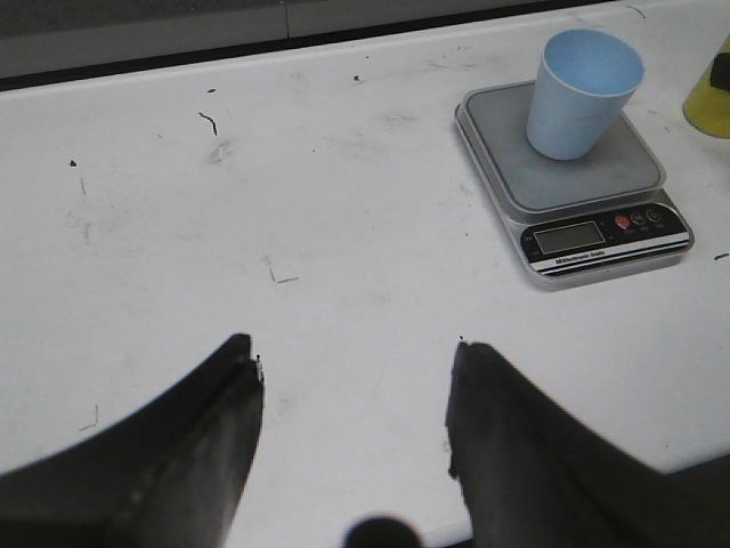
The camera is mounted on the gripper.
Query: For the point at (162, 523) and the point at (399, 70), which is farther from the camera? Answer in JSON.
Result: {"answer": "point at (399, 70)"}
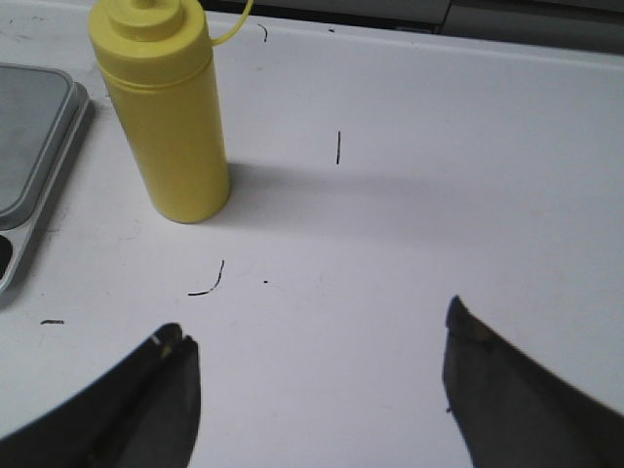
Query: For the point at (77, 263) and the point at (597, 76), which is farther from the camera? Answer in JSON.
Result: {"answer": "point at (597, 76)"}
